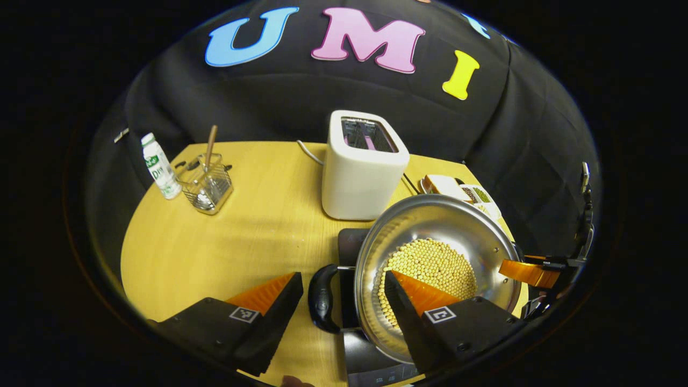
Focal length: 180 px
depth reading for the surface at 465,98 (centimetres) ... 49.1
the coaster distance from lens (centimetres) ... No coaster in this image
the surface at 245,173 observed depth (centimetres) ... 38.9
